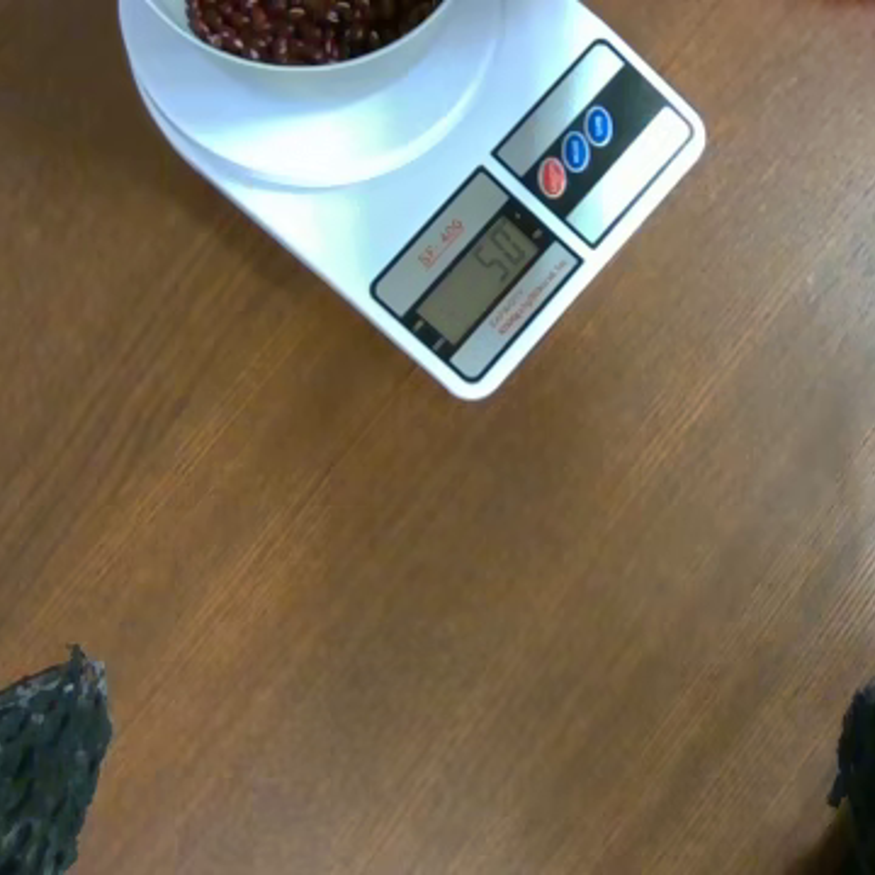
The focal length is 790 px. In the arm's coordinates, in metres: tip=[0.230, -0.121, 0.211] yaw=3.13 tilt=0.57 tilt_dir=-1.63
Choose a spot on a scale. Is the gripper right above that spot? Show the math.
Scale: at (455, 183)
Where the gripper would land: (469, 586)
Offset right in the picture ≈ -0.007 m
Offset up in the picture ≈ 0.157 m
Picture right, in the arm's axes = (cos(yaw), sin(yaw)) = (cos(3.13), sin(3.13)) = (-1.000, 0.012)
Picture up, in the arm's axes = (-sin(yaw), cos(yaw)) = (-0.012, -1.000)
Move = offset right · picture right + offset up · picture up = -0.007 · (-1.000, 0.012) + 0.157 · (-0.012, -1.000) = (0.005, -0.157) m
New position = tip + move = (0.230, -0.121) + (0.005, -0.157) = (0.235, -0.278) m
Length of the move = √(0.005² + (-0.157)²) = 0.157 m
Lined up (within 0.02 m)? 0.157 ≥ 0.02, so no
